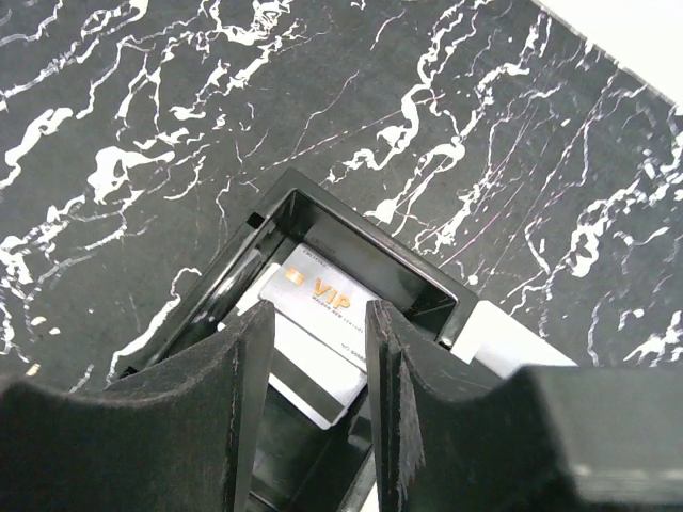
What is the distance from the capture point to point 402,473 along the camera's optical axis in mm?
79

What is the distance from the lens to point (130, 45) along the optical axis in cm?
30.0

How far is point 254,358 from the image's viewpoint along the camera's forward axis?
0.107 metres

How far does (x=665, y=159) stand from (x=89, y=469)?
1.478 ft

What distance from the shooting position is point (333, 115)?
314 mm

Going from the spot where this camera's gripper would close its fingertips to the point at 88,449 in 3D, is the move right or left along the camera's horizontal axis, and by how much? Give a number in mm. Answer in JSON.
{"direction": "left", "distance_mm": 17}

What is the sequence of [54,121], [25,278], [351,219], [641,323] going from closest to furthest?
[351,219] → [25,278] → [54,121] → [641,323]

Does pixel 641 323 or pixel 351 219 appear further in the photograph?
pixel 641 323

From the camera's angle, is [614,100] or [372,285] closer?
[372,285]

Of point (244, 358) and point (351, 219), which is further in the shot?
point (351, 219)

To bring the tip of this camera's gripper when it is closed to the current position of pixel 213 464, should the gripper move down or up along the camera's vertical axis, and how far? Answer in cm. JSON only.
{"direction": "down", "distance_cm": 1.8}

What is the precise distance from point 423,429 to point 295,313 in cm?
19.4

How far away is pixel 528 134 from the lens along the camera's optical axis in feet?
1.112

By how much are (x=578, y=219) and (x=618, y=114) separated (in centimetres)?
11.2

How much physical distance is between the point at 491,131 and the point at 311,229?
0.182m

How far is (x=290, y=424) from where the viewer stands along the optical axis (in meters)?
0.257

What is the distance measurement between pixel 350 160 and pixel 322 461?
203mm

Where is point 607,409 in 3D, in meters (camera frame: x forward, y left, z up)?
(0.032, -0.021, -0.012)

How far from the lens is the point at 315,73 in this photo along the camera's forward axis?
32.0 centimetres

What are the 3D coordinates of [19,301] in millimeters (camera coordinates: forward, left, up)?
(251, 195, -25)

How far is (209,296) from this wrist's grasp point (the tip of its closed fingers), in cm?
6.9

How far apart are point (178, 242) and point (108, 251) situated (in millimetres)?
43

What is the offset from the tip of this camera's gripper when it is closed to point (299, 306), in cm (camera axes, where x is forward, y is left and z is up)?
(10.5, 1.8, -1.1)

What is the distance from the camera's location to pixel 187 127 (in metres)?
0.293

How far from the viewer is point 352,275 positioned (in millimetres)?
279

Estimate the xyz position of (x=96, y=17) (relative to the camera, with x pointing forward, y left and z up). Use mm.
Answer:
(301, 178, 176)

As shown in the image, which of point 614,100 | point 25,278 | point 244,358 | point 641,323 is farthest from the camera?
point 614,100
